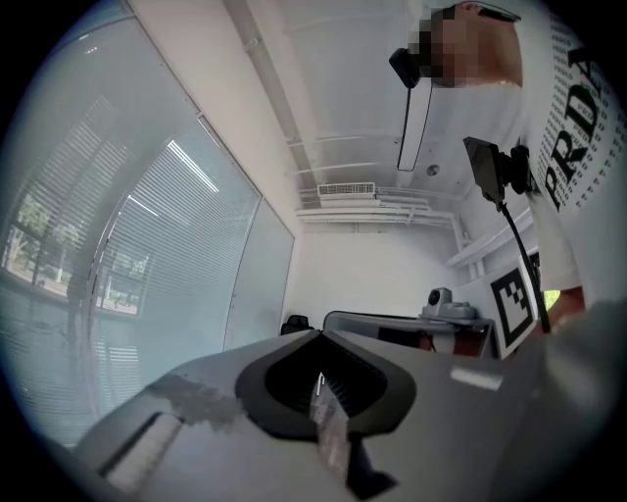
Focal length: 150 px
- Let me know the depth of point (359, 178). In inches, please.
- about 108.3 inches
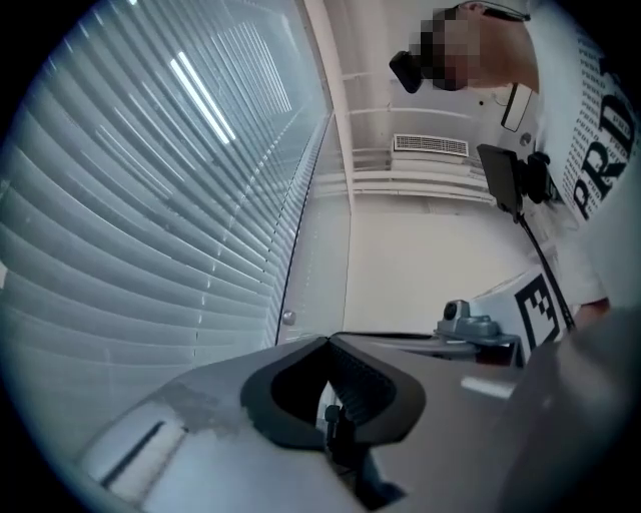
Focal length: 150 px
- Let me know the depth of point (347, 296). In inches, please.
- about 66.0 inches
